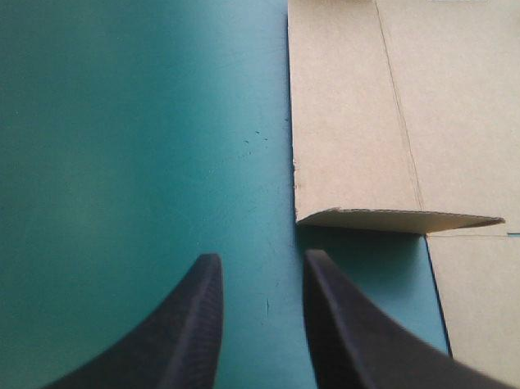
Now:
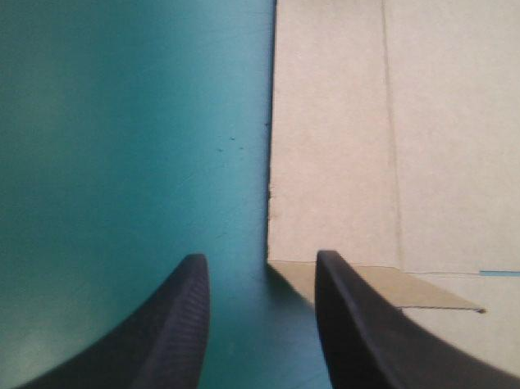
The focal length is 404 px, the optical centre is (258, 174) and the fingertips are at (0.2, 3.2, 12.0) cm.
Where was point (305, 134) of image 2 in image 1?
[322, 121]
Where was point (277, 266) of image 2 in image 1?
[306, 221]
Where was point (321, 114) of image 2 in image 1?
[335, 105]
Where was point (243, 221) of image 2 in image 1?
[271, 197]
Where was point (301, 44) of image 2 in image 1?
[312, 54]
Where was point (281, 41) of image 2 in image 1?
[294, 52]
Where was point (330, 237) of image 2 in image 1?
[354, 203]
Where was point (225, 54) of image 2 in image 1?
[247, 69]
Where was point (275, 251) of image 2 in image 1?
[302, 213]
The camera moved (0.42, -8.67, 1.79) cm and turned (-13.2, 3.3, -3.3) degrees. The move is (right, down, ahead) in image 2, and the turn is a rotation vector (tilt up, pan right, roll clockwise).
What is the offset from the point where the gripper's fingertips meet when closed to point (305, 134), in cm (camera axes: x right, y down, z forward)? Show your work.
In image 1: (322, 121)
Lens distortion: small
With the camera's turn undone = (322, 121) rotated by (13.2, -3.3, 3.3) degrees = (307, 26)
Disparity in y = 26 − 134 = -108 px
Pixels from centre = 26 − 174 = -148 px
Depth = (focal length × move down − pixels from centre × move ahead) / disparity = (404 × (-8.67) − (-148) × 1.79) / (-108) = (-3502.68 − (-264.92)) / (-108) = -3237.76 / (-108) = 30.0 cm
Right of the camera = (x − centre x) × depth / focal length = (305 − 258) × 30.0 / 404 = 3.5 cm
Down from the camera = (y − centre y) × depth / focal length = (134 − 174) × 30.0 / 404 = -3.0 cm
Offset = (right, down, depth) − fingertips = (3.5, -3.0, 30.0) − (0.2, 3.2, 12.0) = (3.3, -6.2, 18.0) cm
Is that point where the fingertips would close? no
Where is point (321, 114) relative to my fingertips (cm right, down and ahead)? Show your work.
In image 1: (335, 105)
Lens distortion: small
With the camera's turn undone = (335, 105) rotated by (13.2, -3.3, 3.3) degrees = (322, 9)
Disparity in y = 9 − 114 = -105 px
Pixels from centre = 9 − 174 = -165 px
Depth = (focal length × move down − pixels from centre × move ahead) / disparity = (404 × (-8.67) − (-165) × 1.79) / (-105) = (-3502.68 − (-295.35)) / (-105) = -3207.33 / (-105) = 30.5 cm
Right of the camera = (x − centre x) × depth / focal length = (321 − 258) × 30.5 / 404 = 4.8 cm
Down from the camera = (y − centre y) × depth / focal length = (114 − 174) × 30.5 / 404 = -4.5 cm
Offset = (right, down, depth) − fingertips = (4.8, -4.5, 30.5) − (0.2, 3.2, 12.0) = (4.6, -7.7, 18.5) cm
Is that point where the fingertips would close? no
